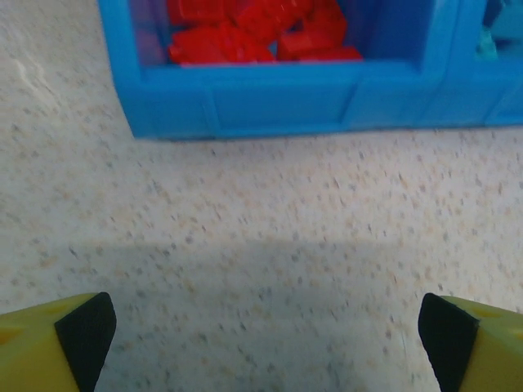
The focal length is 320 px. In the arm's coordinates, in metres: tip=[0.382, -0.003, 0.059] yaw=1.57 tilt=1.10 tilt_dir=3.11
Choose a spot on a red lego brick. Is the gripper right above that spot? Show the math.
Red lego brick: at (346, 52)
Spot straight below the gripper: (259, 345)
Error right in the image ≈ 0.049 m
Error up in the image ≈ 0.157 m
Image right, in the arm's axes = (cos(yaw), sin(yaw)) = (cos(1.57), sin(1.57)) = (0.001, 1.000)
Image up, in the arm's axes = (-sin(yaw), cos(yaw)) = (-1.000, 0.001)
Move = error right × image right + error up × image up = 0.049 × (0.001, 1.000) + 0.157 × (-1.000, 0.001) = (-0.157, 0.049) m
Target = tip + move = (0.382, -0.003) + (-0.157, 0.049) = (0.225, 0.046) m
Length of the move = √((-0.157)² + 0.049²) = 0.164 m
Lined up (within 0.02 m)? 0.164 ≥ 0.02, so no
